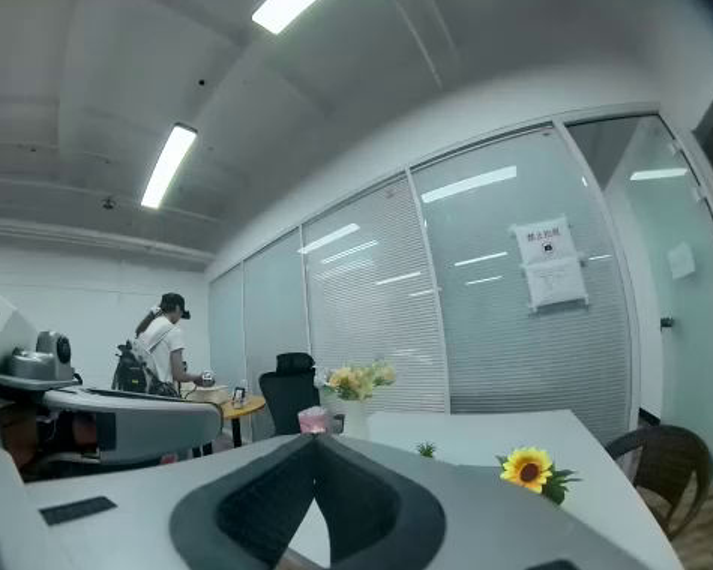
**Looking at this photo, what's the depth of the point at [242, 147]?**
The point at [242, 147] sits about 227 cm away.

**In terms of depth, which comes first from the camera: the point at [436, 302] or the point at [282, 242]?**
The nearer one is the point at [436, 302].

**How far is the point at [186, 284] from where the picture was taken?**
277 cm, roughly.

**Depth-wise, which is further back, the point at [254, 312] or the point at [439, 326]?**
The point at [254, 312] is farther.

